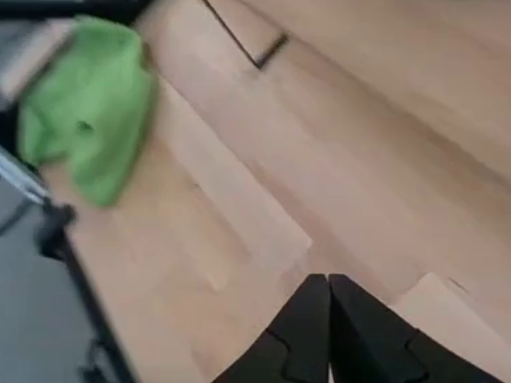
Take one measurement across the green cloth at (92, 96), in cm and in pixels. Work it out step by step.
Physical size ≈ 17.6 cm
Edges: (63, 161), (125, 27)
Apparent size = √((125 - 63)² + (161 - 27)²) = 148 px
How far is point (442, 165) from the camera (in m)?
0.335
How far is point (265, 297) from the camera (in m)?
0.359
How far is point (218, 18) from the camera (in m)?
0.507
